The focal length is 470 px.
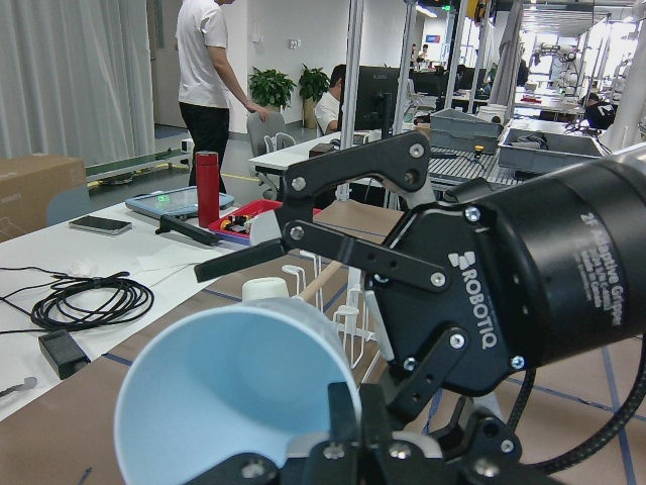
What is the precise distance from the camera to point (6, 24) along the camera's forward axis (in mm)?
3208

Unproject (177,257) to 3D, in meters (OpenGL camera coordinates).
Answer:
(-0.382, -0.032, -1.206)

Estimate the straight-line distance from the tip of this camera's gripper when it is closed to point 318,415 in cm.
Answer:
4.7

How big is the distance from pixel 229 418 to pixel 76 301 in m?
0.910

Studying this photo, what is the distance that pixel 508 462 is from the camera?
106 millimetres

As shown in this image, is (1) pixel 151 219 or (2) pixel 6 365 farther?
(1) pixel 151 219

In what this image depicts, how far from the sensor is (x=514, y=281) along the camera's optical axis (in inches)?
6.97

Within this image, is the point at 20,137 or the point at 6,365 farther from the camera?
the point at 20,137

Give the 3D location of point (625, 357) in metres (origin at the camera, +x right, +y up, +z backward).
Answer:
(0.509, -0.191, -0.792)

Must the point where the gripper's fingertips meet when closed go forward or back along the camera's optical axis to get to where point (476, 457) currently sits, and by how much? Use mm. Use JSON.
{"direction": "back", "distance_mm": 51}

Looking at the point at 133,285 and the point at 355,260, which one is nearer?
the point at 355,260

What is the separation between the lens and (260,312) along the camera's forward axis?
15.3cm

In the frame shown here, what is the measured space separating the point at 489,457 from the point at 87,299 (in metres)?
1.023

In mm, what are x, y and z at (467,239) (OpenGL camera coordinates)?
(57, 2, -188)

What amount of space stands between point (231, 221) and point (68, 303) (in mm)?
519

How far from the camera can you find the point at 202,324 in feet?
0.581

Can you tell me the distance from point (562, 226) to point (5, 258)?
1.299 meters

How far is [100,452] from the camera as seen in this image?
0.539 m

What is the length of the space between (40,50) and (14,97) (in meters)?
0.418

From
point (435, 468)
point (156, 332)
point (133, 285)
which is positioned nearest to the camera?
point (435, 468)

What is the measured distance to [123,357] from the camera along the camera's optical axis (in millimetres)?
698

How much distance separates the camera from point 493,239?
0.605 ft

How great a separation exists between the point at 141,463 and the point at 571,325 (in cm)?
15.5

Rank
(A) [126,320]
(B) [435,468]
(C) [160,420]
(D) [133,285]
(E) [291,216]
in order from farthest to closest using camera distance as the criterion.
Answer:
(D) [133,285] > (A) [126,320] > (E) [291,216] > (C) [160,420] > (B) [435,468]

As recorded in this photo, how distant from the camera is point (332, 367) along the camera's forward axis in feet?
0.660

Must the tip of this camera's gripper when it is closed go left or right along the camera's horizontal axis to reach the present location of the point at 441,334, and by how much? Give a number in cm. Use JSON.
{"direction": "right", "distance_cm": 3.4}

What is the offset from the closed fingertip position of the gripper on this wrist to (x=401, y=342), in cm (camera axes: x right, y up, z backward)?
(1.8, 1.8, -2.9)
